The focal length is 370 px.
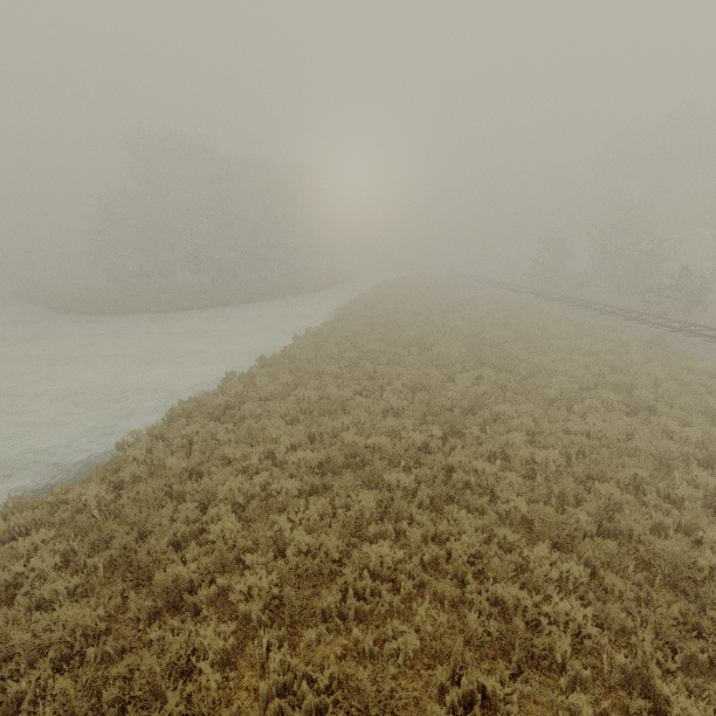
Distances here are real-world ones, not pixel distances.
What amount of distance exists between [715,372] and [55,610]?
19.6m

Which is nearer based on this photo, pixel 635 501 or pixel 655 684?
pixel 655 684

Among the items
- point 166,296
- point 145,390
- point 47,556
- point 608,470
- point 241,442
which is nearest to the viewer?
point 47,556

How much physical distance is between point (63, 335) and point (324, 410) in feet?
74.0

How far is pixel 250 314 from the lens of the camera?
30.4 meters

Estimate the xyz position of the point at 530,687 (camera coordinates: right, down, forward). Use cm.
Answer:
(197, 376, 418)

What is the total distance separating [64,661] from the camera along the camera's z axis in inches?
189

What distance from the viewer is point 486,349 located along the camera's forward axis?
17179 mm

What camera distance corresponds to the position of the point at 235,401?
475 inches

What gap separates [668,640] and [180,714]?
581 cm

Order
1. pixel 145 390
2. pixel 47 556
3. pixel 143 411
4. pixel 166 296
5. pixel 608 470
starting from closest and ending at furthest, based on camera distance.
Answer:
pixel 47 556
pixel 608 470
pixel 143 411
pixel 145 390
pixel 166 296

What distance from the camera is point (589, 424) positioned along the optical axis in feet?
32.2

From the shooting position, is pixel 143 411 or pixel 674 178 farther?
pixel 674 178

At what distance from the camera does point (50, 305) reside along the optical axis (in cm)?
3442

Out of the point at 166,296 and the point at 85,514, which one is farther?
the point at 166,296

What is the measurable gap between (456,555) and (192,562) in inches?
168

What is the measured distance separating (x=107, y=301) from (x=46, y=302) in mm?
5638

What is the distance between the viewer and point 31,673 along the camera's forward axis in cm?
445

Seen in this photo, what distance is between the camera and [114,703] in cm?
427

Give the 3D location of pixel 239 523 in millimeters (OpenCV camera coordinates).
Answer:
(-2060, 2884, 6500)
